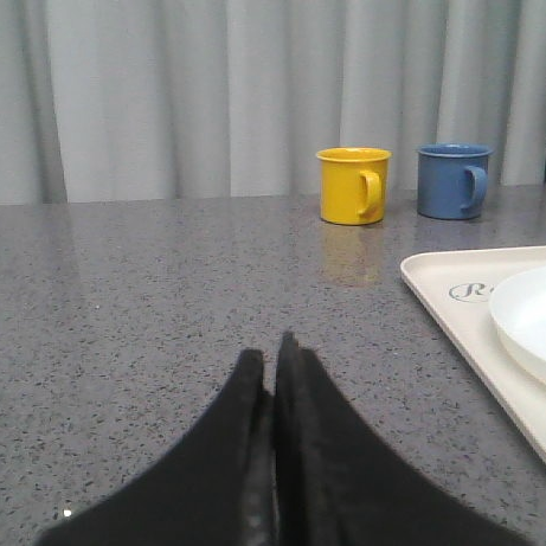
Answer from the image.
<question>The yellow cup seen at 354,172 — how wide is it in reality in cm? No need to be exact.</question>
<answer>7 cm</answer>
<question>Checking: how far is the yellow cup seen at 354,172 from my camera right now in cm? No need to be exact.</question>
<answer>57 cm</answer>
